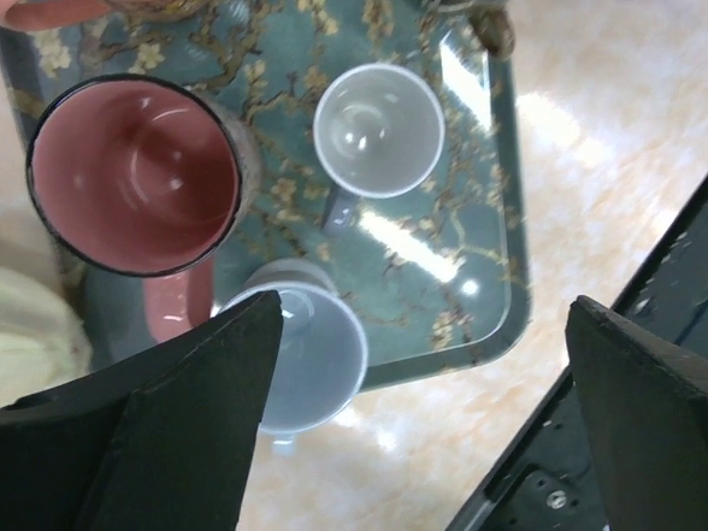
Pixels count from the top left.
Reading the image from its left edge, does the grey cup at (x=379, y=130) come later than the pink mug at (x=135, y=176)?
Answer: yes
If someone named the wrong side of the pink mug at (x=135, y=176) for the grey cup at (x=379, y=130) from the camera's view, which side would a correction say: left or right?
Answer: right
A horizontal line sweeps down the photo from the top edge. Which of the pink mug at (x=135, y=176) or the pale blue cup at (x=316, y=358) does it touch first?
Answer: the pink mug
